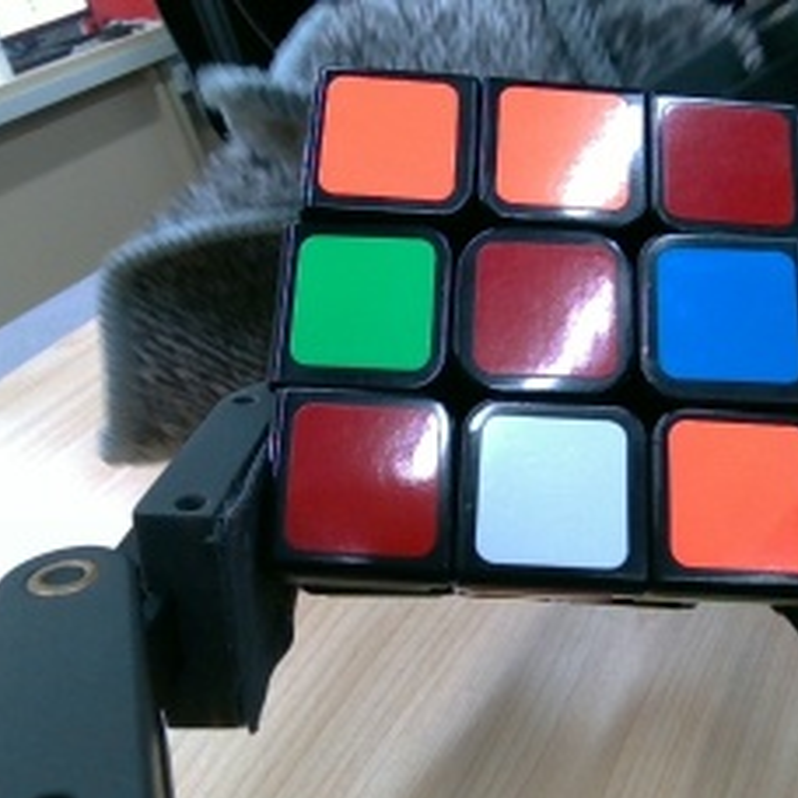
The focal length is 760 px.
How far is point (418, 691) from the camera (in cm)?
23.7
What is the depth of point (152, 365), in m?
0.155
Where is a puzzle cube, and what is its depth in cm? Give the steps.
Pixel: (554, 323)
Edge pixels: (548, 594), (566, 90)
Apparent size = sqrt((566 - 548)**2 + (594 - 90)**2) = 504 px
True size ~ 6.3 cm
Distance = focal length * true size / apparent size = 760 * 6.3 / 504 = 9.5 cm
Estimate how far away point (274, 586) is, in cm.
9.0
